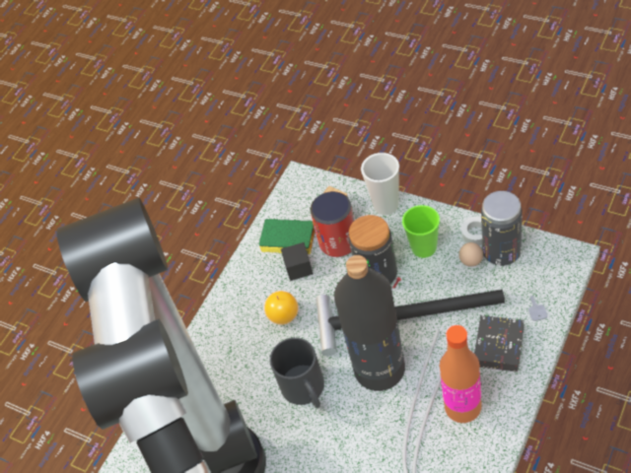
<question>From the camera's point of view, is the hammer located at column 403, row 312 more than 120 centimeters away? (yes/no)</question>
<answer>yes</answer>
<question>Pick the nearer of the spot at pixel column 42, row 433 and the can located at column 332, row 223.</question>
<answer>The can located at column 332, row 223, it seems.</answer>
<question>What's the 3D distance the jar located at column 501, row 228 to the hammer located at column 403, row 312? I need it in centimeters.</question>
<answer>About 22 centimeters apart.</answer>
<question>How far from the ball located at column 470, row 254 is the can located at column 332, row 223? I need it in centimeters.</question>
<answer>Looks like 25 centimeters.</answer>
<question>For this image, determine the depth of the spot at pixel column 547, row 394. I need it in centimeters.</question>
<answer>259 centimeters.</answer>
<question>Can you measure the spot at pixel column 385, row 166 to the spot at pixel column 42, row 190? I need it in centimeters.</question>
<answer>The distance is about 184 centimeters.</answer>
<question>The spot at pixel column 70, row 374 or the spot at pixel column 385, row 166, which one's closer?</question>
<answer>The spot at pixel column 385, row 166, I think.</answer>
